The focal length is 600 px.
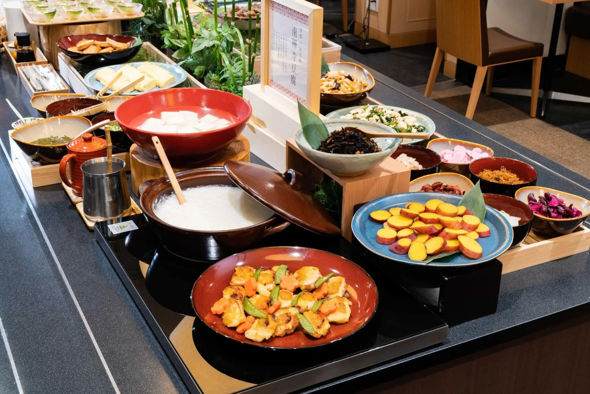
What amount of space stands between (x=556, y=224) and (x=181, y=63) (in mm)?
1412

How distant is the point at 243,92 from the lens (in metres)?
1.68

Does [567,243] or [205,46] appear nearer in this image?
[567,243]

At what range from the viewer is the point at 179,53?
7.18 feet

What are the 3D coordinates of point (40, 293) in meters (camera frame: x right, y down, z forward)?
(-0.47, 0.18, 1.11)

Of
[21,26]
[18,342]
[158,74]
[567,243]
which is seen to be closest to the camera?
[18,342]

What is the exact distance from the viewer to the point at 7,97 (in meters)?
2.13

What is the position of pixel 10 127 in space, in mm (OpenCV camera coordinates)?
(-886, -216, 1877)

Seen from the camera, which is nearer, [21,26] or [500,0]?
[21,26]

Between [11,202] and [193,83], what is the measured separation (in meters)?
0.78

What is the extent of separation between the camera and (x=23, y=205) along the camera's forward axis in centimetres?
144

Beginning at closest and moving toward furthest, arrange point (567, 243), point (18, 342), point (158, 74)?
point (18, 342) < point (567, 243) < point (158, 74)

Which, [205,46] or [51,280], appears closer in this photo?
[51,280]

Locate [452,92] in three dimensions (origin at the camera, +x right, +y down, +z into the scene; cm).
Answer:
(122, -81, 468)

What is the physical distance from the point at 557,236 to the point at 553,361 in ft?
0.80

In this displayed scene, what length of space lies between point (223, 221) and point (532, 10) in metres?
4.24

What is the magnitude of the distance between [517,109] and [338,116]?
3.09 meters

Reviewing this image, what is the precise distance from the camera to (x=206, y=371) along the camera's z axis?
2.83 feet

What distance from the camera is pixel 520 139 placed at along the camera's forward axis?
12.7ft

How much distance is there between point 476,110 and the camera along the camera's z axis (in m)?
4.36

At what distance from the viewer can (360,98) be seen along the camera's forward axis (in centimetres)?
182

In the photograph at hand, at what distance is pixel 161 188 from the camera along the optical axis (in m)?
1.22

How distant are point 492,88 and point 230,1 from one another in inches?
94.4
